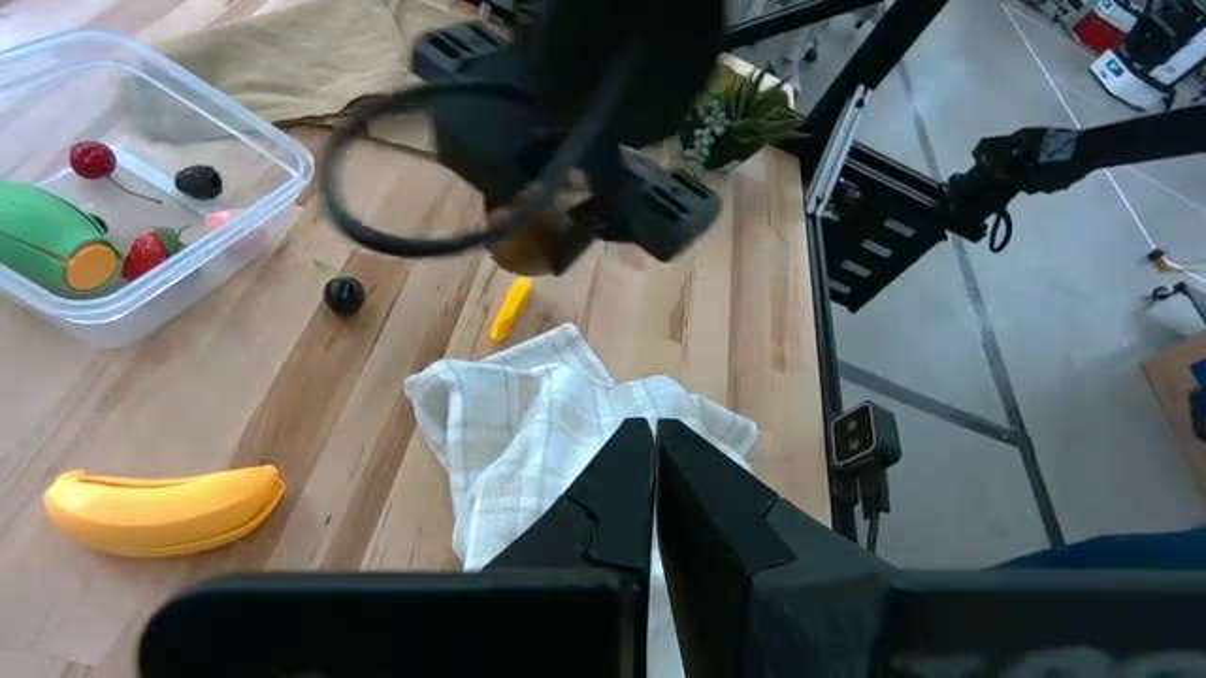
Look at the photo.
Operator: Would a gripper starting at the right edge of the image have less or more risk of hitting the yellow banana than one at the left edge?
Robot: Less.
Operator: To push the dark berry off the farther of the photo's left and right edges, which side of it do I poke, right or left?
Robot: Left.
